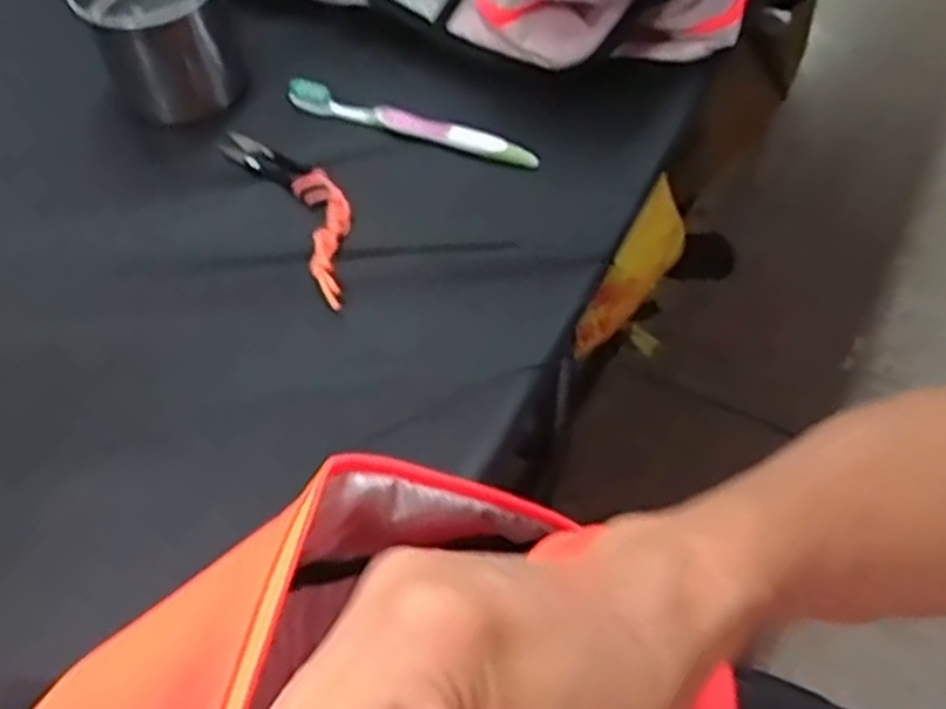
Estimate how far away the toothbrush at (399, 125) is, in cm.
64.1
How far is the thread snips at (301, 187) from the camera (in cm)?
60.6
